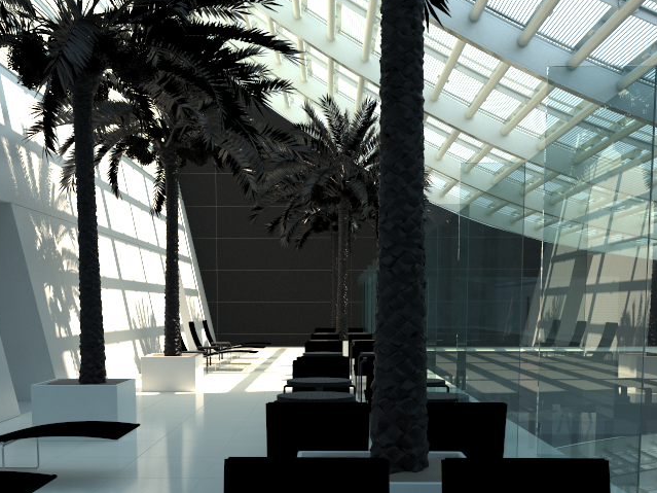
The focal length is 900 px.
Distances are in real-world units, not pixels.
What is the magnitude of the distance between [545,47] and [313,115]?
859 cm

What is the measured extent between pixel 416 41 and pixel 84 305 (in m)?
6.76

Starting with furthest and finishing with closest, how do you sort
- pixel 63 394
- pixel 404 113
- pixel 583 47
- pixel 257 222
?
pixel 257 222 → pixel 583 47 → pixel 63 394 → pixel 404 113

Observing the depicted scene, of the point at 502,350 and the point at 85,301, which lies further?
the point at 85,301

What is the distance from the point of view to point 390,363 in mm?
4873

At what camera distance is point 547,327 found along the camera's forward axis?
174 inches

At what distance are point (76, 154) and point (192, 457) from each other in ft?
13.3

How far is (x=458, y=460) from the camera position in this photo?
148 inches

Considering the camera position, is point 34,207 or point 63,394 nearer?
point 63,394

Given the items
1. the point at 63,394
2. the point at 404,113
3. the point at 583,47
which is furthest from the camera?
the point at 583,47

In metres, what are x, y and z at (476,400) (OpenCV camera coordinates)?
(1.20, 1.24, 7.21)

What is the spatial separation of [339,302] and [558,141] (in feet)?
64.0

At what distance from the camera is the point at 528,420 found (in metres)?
6.81

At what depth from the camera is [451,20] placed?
16.9 meters

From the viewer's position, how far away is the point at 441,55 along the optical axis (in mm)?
20061

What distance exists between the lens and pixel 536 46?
16.9 meters

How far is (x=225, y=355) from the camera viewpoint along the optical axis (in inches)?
1127

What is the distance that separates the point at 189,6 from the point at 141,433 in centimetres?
493

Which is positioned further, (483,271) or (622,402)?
(483,271)

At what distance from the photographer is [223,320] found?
116 feet

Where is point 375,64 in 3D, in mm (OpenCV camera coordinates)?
(1128, -4309, 23011)

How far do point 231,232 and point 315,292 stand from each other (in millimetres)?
4001

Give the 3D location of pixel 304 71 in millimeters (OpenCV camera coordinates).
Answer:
(-722, -5051, 27944)
